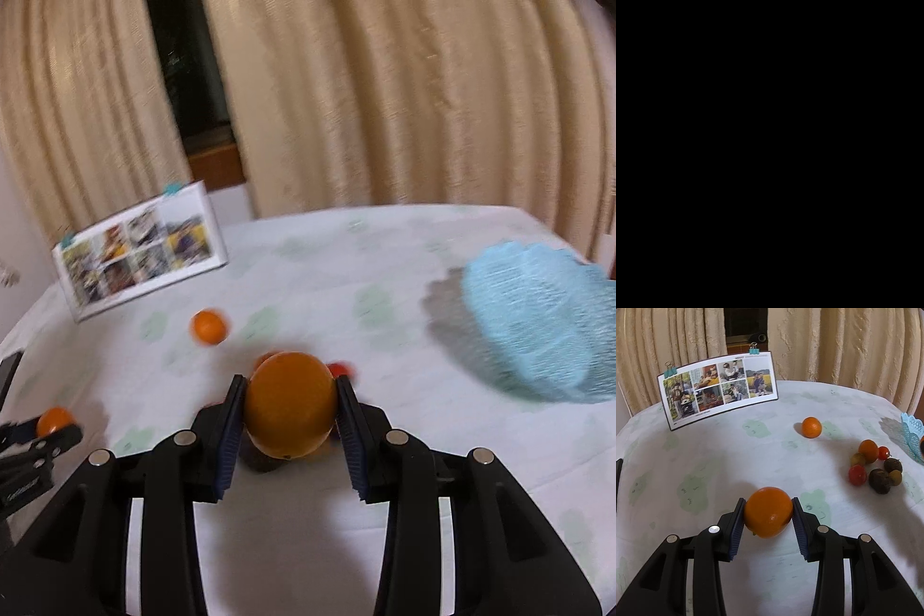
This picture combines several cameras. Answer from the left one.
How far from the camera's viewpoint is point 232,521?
15.0cm

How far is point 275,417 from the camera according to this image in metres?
0.10

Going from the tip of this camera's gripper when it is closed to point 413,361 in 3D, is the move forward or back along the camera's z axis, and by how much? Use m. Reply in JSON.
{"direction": "forward", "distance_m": 0.110}

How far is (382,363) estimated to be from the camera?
0.24 m

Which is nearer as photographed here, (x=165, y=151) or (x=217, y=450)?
(x=217, y=450)

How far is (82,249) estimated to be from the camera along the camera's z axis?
36.8cm

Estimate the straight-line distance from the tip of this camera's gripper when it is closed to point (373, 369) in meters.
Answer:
0.13

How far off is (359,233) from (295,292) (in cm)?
17.1

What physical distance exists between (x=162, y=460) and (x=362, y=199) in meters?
0.78

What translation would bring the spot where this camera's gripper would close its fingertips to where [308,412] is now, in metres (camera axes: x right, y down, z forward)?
(0.008, -0.001, -0.032)

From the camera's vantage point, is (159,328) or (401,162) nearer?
(159,328)

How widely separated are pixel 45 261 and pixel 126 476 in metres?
1.09

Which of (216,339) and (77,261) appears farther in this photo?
(77,261)

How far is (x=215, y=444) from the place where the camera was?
0.07 metres

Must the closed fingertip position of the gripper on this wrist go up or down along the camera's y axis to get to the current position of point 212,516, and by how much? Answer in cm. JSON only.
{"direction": "down", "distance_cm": 10.4}

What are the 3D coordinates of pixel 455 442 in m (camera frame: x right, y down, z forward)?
(0.106, 0.093, 0.172)

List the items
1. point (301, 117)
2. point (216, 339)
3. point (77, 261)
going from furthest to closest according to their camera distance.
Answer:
point (301, 117) > point (77, 261) > point (216, 339)

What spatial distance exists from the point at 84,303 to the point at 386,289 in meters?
0.47

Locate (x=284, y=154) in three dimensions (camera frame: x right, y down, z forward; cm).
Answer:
(-5.4, -37.9, 64.5)

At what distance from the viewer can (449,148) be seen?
55.2 cm

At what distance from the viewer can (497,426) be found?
6.73 inches

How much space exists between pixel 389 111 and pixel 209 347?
57.3 cm

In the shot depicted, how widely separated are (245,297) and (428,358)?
0.748 feet

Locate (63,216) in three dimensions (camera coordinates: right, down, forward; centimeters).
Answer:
(-78.8, -30.4, 66.8)

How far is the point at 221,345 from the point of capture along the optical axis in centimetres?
29.5

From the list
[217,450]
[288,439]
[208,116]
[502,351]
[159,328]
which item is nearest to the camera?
[217,450]

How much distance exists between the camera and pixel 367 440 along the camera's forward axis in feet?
0.25
